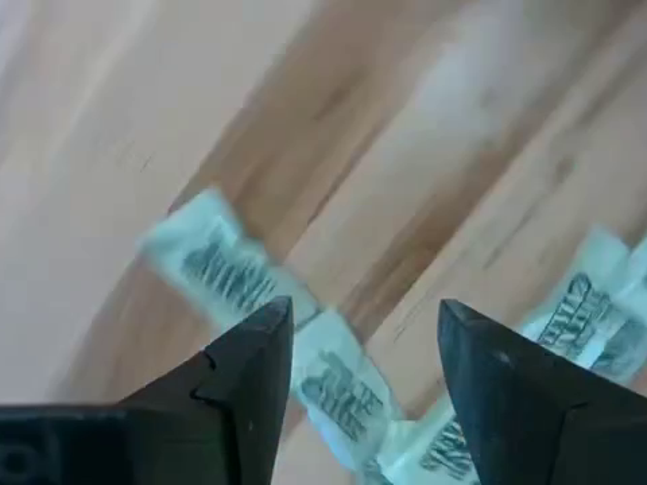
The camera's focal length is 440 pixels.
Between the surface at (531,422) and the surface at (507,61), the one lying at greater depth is the surface at (507,61).
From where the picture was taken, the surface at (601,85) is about 15 centimetres away.
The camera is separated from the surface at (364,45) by 15 centimetres.
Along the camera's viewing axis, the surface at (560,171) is 15 centimetres out.
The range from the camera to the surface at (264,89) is 15 centimetres.
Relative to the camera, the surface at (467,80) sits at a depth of 15 centimetres.
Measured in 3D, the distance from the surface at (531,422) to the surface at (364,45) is 13 centimetres.
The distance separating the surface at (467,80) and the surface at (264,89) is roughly 7 centimetres.
